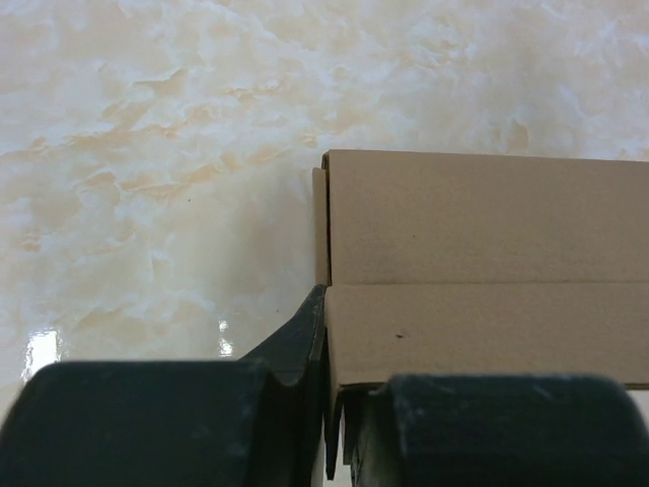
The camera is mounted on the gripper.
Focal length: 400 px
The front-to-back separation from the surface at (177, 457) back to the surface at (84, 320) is 15.6 centimeters.
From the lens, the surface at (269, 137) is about 22.0 centimeters away.
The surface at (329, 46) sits 24.0 centimeters from the camera.
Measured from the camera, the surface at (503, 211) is 16.1 centimeters away.
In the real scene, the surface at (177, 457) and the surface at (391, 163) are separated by 16.0 centimeters, point to point.
